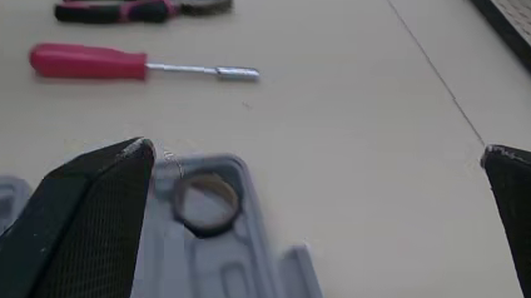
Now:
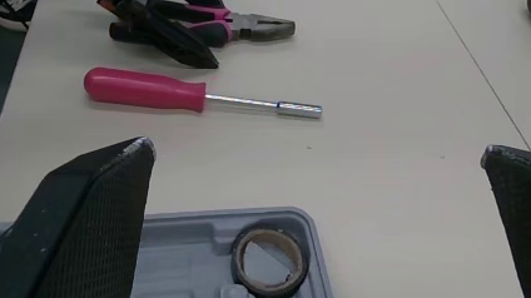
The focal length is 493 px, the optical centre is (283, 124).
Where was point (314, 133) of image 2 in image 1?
[252, 93]
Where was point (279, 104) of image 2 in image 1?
[219, 69]
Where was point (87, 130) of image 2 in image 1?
[34, 102]
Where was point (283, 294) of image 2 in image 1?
[219, 229]
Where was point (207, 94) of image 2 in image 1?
[148, 63]
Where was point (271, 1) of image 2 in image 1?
out of view
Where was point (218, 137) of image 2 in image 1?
[160, 101]
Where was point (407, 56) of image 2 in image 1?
[341, 23]
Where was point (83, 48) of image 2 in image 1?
[28, 28]
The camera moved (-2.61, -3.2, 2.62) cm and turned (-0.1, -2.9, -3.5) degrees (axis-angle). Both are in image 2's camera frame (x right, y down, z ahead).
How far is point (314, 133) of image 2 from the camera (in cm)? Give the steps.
Same point in image 1: (252, 93)
Lens distortion: small
Without the rotation = (252, 93) rotated by (0.1, 2.9, 3.5) degrees = (279, 91)
Parallax in y = 91 - 133 = -42 px
Pixels from centre = 91 - 124 = -33 px
Depth = (focal length × move down - pixels from centre × move ahead) / parallax = (493 × (-3.2) - (-33) × 2.62) / (-42) = (-1577.6 - (-86.46)) / (-42) = -1491.14 / (-42) = 35.5 cm
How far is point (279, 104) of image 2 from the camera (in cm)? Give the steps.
Same point in image 1: (219, 69)
Lens distortion: small
Without the rotation = (219, 69) rotated by (0.1, 2.9, 3.5) degrees = (248, 65)
Parallax in y = 65 - 104 = -39 px
Pixels from centre = 65 - 124 = -59 px
Depth = (focal length × move down - pixels from centre × move ahead) / parallax = (493 × (-3.2) - (-59) × 2.62) / (-39) = (-1577.6 - (-154.58)) / (-39) = -1423.02 / (-39) = 36.5 cm
